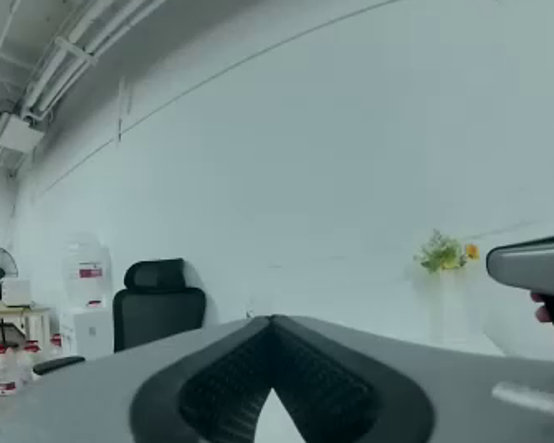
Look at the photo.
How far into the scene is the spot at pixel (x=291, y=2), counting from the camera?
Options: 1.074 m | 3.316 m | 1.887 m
1.074 m

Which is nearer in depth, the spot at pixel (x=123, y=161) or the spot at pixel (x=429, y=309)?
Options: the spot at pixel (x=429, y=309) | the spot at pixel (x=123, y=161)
the spot at pixel (x=429, y=309)

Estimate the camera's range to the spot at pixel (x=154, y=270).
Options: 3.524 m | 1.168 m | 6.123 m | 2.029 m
1.168 m

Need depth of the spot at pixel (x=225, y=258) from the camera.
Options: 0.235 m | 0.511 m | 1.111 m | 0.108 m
1.111 m

